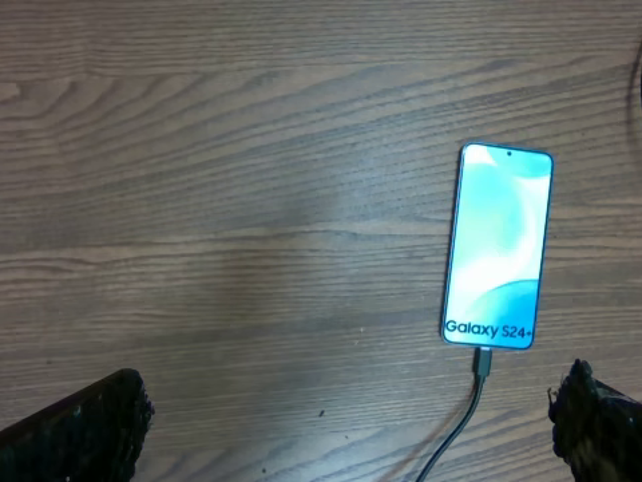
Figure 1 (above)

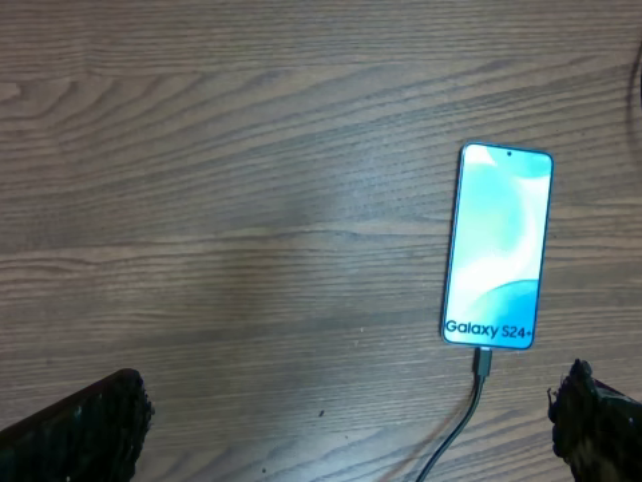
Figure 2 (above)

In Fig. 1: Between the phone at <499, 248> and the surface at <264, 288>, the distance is nineteen centimetres.
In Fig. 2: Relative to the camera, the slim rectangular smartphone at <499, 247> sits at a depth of thirty-three centimetres.
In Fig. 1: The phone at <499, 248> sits thirty-three centimetres from the camera.
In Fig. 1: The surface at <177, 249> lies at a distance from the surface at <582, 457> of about thirty centimetres.
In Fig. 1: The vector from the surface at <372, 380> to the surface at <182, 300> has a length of sixteen centimetres.
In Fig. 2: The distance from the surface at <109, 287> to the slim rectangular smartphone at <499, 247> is thirty centimetres.
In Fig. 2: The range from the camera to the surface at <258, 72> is thirty-four centimetres.
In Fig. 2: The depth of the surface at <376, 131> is thirty-four centimetres.
